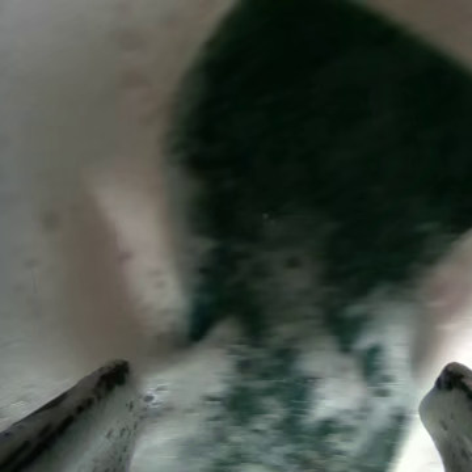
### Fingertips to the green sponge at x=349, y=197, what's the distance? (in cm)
About 4.5 cm

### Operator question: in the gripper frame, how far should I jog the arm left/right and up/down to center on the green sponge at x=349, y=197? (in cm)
1.4 cm to the right; 4.0 cm up

